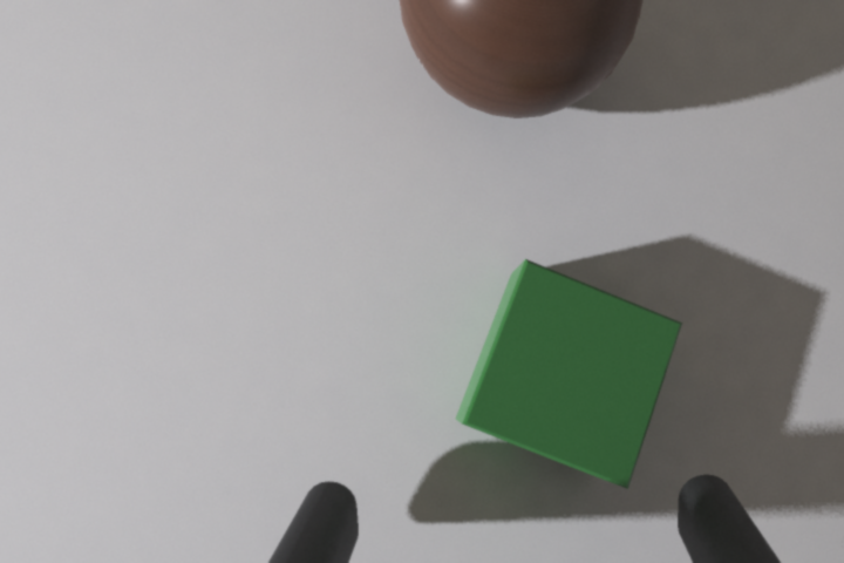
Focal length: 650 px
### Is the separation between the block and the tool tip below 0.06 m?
Yes.

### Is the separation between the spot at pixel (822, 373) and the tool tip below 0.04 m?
No.

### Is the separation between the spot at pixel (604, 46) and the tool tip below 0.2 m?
Yes.

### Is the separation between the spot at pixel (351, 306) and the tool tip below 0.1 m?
Yes.

